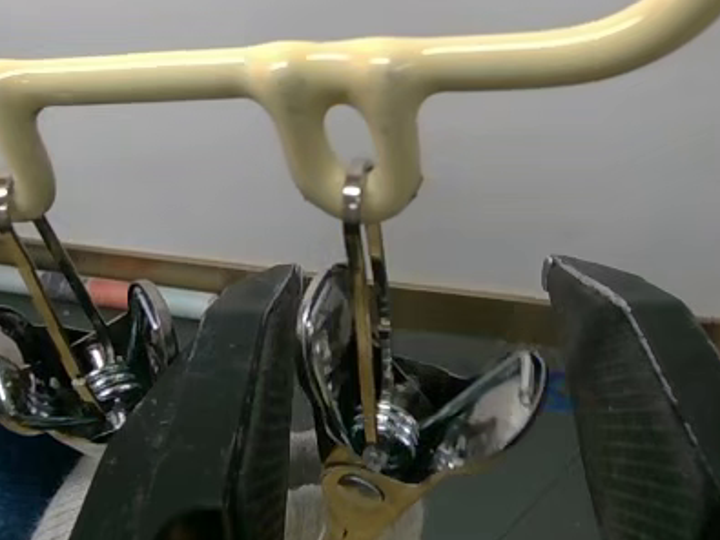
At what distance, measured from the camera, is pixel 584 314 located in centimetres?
9.1

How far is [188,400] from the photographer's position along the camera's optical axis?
2.78 inches

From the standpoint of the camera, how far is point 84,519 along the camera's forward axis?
0.210 ft

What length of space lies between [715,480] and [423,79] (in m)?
0.05

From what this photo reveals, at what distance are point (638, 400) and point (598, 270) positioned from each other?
2.6cm

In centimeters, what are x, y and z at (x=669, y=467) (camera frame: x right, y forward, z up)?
(2.9, 6.8, -1.9)

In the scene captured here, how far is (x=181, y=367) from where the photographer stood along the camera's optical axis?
7.6 cm

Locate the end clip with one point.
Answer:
[380,449]

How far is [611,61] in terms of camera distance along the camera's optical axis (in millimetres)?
79

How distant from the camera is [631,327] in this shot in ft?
0.25

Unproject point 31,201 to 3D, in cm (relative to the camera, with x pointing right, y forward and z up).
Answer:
(-5.1, 11.0, 1.1)

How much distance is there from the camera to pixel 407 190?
3.75 inches

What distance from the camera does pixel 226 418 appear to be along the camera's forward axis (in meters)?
0.07

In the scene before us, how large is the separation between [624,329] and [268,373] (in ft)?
0.13
